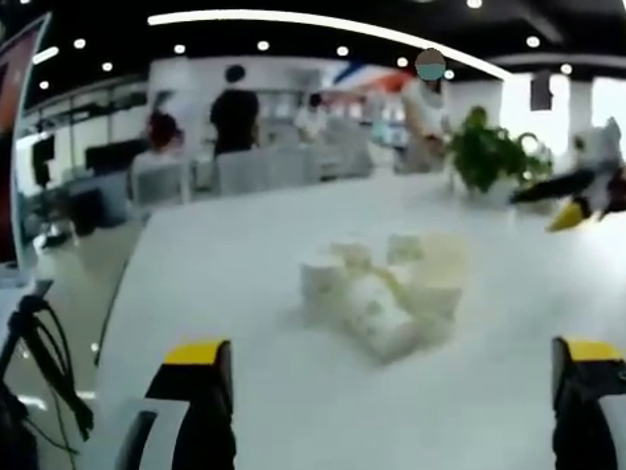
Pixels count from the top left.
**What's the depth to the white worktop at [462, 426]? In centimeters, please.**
Approximately 17.8 centimeters.

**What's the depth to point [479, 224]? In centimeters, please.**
It's about 64.6 centimeters away.

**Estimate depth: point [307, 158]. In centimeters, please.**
122.5 centimeters, roughly.

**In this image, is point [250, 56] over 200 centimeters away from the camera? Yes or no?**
Yes.

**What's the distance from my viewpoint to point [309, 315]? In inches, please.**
About 14.0 inches from the camera.

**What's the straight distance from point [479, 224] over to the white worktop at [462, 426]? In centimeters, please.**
The distance is about 59.7 centimeters.

